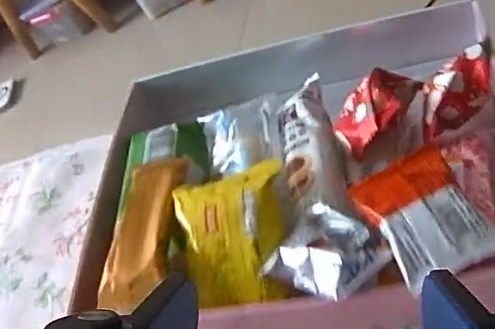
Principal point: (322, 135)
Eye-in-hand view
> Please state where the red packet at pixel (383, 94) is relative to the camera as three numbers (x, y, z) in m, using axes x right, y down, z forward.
[0.038, -0.019, 0.337]
